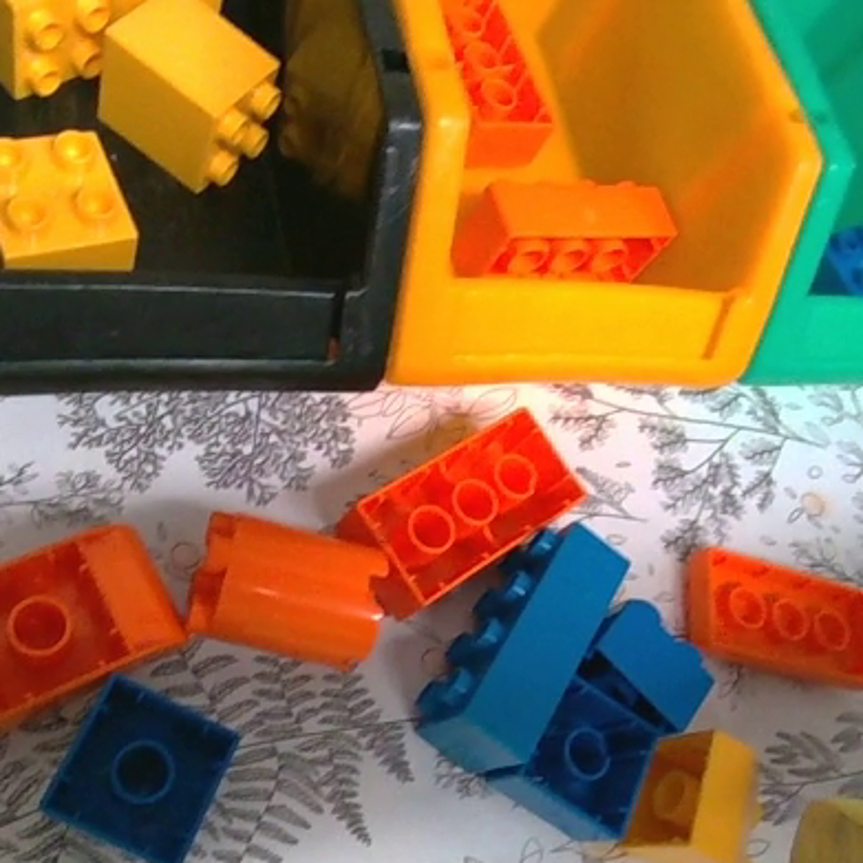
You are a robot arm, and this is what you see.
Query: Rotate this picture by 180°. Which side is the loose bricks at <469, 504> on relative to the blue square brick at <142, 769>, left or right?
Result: left
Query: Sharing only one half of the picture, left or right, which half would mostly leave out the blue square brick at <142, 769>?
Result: right
